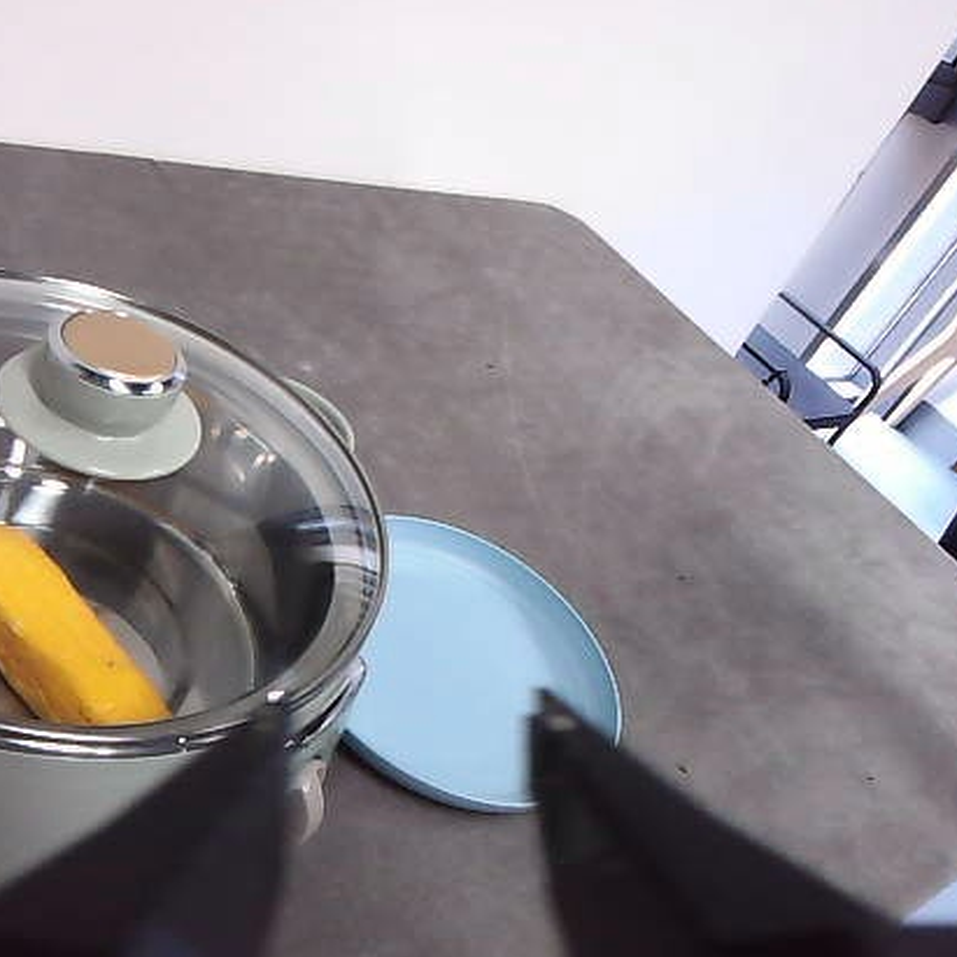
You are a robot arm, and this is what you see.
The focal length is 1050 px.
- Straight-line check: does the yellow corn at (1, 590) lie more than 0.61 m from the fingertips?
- No
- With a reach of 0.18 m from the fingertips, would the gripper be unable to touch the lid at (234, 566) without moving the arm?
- Yes
